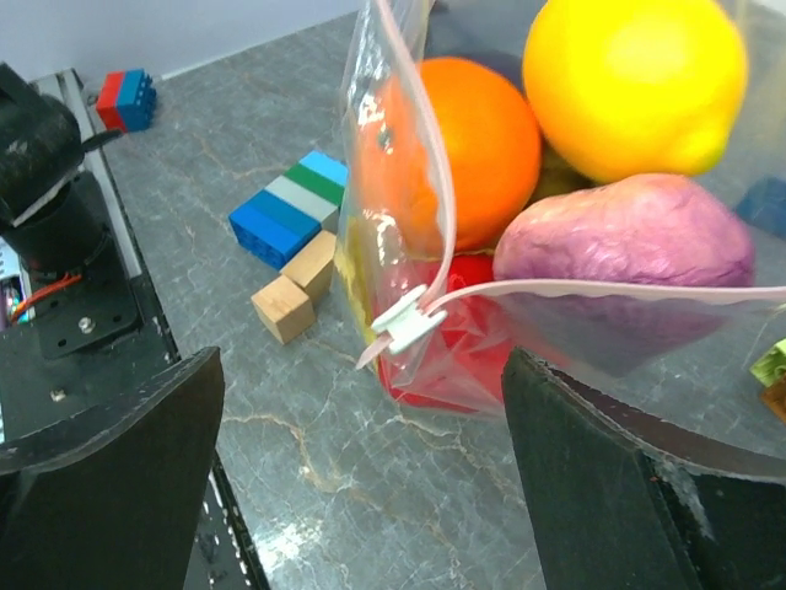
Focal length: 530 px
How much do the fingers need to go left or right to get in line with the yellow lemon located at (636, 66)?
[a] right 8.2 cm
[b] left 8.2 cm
[a] right 8.2 cm
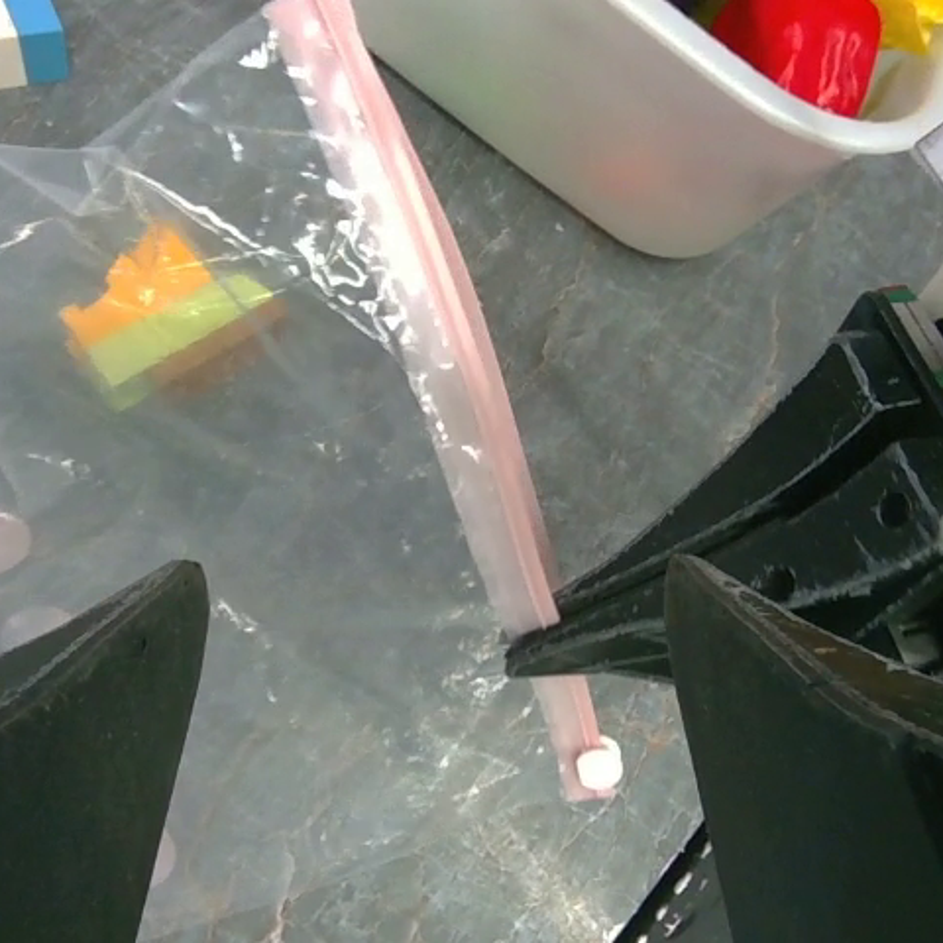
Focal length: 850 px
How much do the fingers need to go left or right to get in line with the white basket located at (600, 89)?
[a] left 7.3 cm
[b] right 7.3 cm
[b] right 7.3 cm
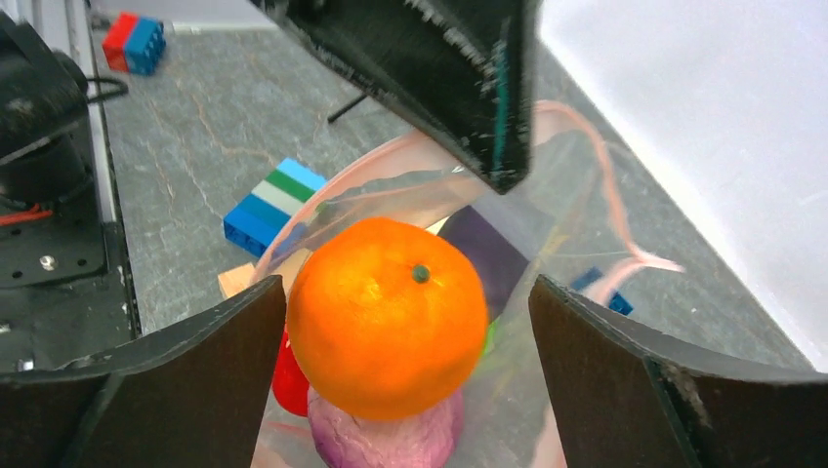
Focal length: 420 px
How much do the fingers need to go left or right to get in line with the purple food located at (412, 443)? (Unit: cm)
Right 0.2 cm
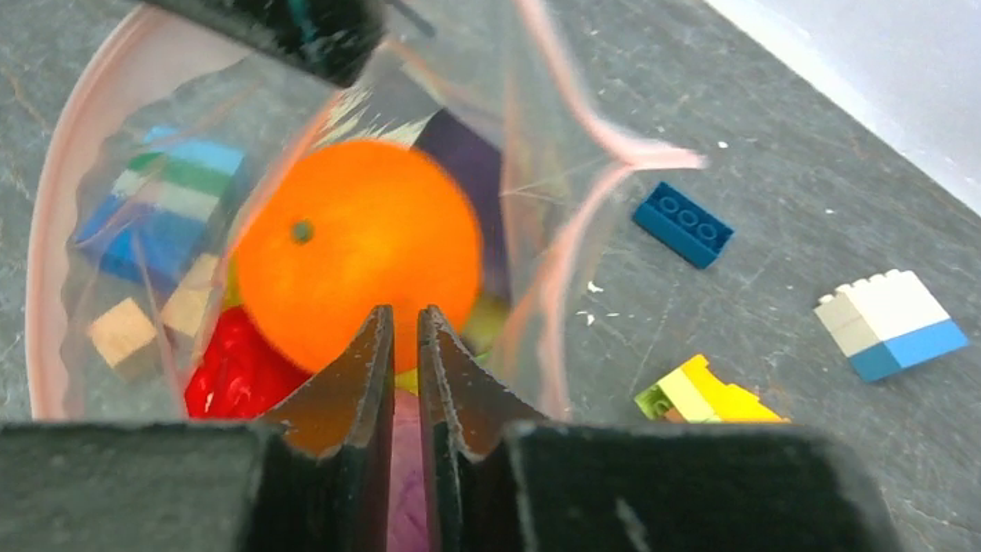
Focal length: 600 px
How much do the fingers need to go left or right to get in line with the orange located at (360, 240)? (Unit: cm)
Left 1.3 cm
